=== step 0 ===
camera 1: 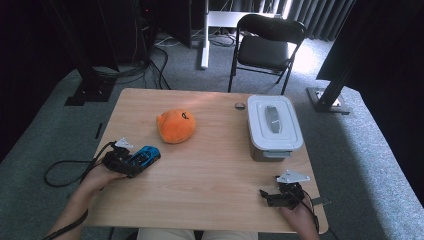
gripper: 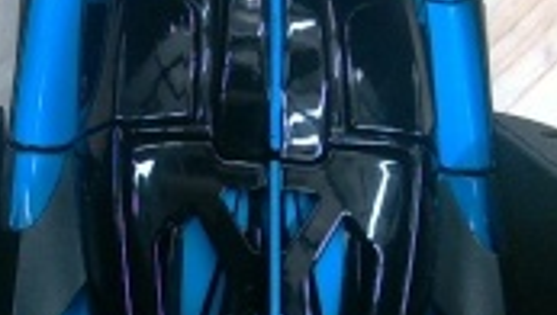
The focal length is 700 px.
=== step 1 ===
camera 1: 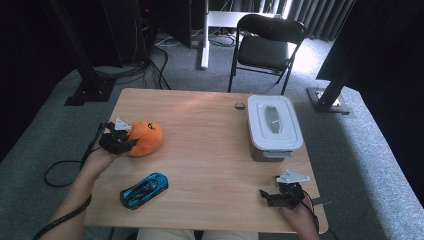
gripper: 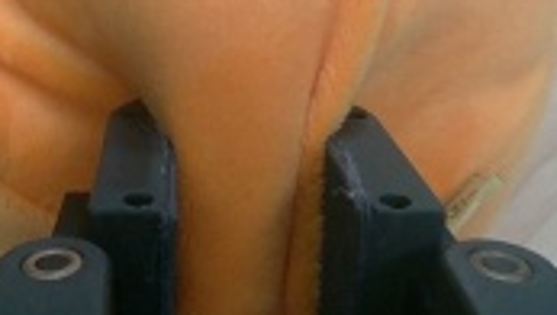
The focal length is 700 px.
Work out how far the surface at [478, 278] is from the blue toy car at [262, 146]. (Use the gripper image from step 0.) 3.0 centimetres
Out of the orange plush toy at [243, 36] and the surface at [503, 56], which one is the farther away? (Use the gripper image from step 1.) the surface at [503, 56]
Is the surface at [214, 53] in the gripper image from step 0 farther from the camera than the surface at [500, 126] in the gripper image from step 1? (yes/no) no
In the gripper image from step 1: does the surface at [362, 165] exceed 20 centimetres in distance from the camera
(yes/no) no
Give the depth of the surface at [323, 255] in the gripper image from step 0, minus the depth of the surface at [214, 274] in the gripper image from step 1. -2.1 centimetres
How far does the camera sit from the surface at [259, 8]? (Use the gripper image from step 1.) 8.8 centimetres
